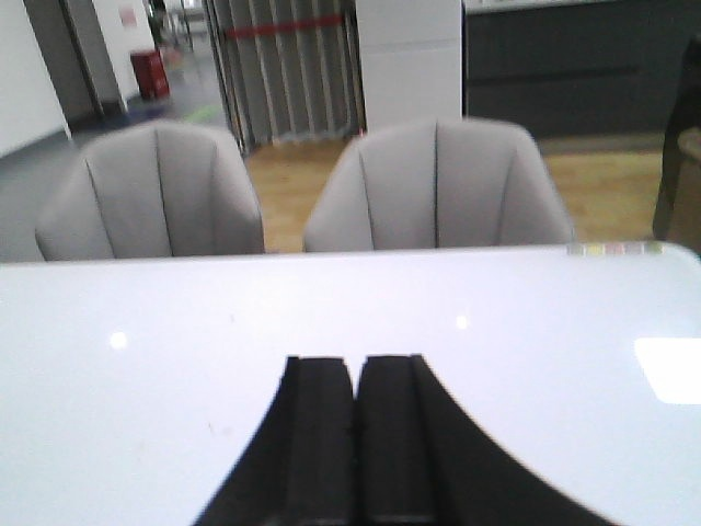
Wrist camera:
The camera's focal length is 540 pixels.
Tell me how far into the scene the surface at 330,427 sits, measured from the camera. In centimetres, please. The camera is 9.0 centimetres from the surface at 330,427.
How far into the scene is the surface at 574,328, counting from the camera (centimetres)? It's about 68.8 centimetres away.
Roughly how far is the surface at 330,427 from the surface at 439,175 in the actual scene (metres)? Somewhere around 0.983 metres.
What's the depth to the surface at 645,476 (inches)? Maybe 19.6 inches.
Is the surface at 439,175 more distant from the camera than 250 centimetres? Nope.
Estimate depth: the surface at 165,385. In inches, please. 26.4 inches or so.
